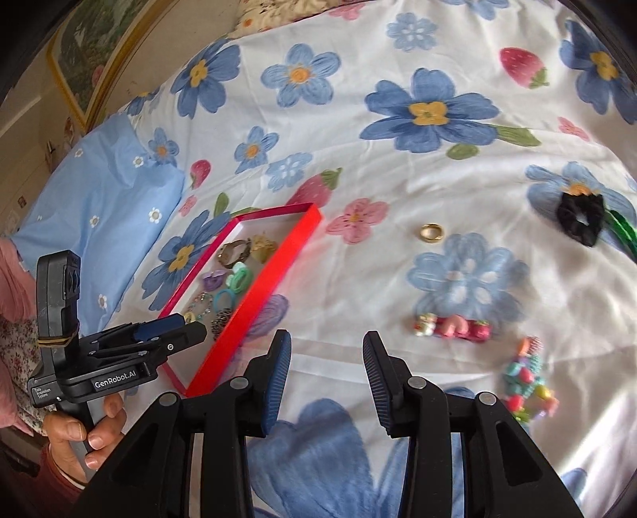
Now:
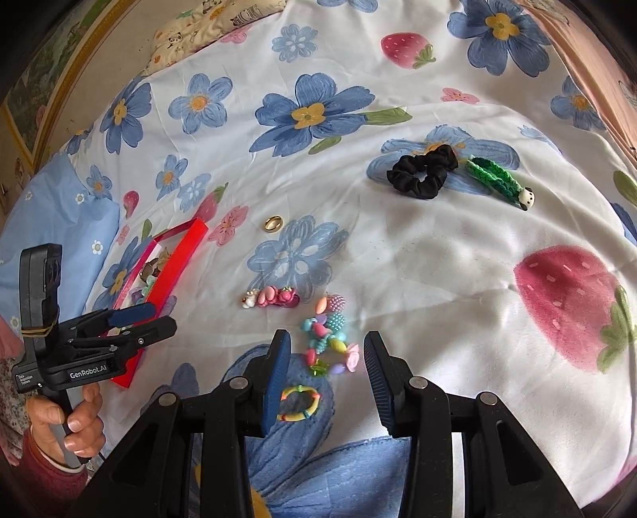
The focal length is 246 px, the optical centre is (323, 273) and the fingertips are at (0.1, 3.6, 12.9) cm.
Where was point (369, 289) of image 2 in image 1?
[560, 333]
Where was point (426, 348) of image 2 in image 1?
[600, 396]
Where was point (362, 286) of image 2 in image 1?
[553, 329]
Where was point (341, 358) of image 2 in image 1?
[544, 404]
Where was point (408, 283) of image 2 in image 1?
[584, 332]
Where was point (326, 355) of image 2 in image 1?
[530, 402]
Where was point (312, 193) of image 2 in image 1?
[475, 208]
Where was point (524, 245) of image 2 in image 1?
out of view
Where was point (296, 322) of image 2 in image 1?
[493, 363]
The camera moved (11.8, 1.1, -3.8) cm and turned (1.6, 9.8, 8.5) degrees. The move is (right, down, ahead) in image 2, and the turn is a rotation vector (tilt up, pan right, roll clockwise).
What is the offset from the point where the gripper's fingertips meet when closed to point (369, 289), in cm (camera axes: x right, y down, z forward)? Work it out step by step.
Same point in image 1: (560, 333)
Lens distortion: too large to triangulate
Depth by eye ≈ 17.7 cm
Right of the camera = (x - centre x) × depth / focal length = (369 - 323) × 17.7 / 246 = 3.3 cm
Down from the camera = (y - centre y) × depth / focal length = (289 - 273) × 17.7 / 246 = 1.2 cm
Offset = (right, down, depth) - fingertips = (3.3, 1.2, 17.7) - (0.1, 3.6, 12.9) = (3.2, -2.4, 4.8) cm
Between the fingers? no
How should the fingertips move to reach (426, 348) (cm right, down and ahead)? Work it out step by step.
Same point in image 1: (600, 396)
Lens distortion: too large to triangulate
Depth by eye ≈ 12.8 cm
Right of the camera ≈ 6.0 cm
Down from the camera ≈ 4.3 cm
Offset = (right, down, depth) - fingertips = (6.0, 4.3, 12.8) - (0.1, 3.6, 12.9) = (5.9, 0.7, -0.1) cm
Between the fingers? no
